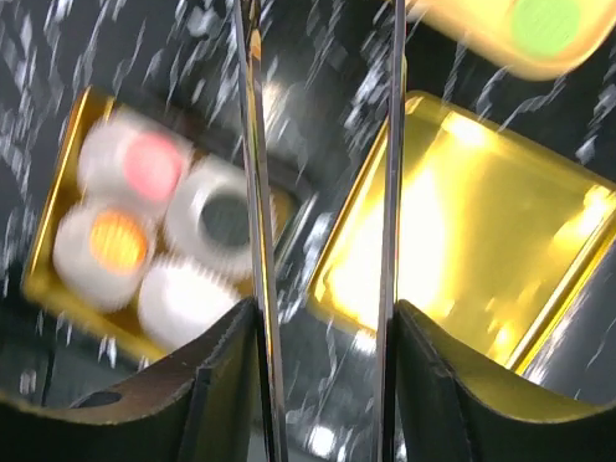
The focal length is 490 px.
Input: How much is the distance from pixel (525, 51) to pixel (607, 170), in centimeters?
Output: 9.9
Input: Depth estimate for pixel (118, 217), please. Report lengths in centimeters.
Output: 38.8
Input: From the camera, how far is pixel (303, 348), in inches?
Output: 15.9
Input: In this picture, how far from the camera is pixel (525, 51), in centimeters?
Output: 30.5
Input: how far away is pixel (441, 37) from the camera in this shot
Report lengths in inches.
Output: 12.7
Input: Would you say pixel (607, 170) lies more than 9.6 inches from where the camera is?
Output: yes
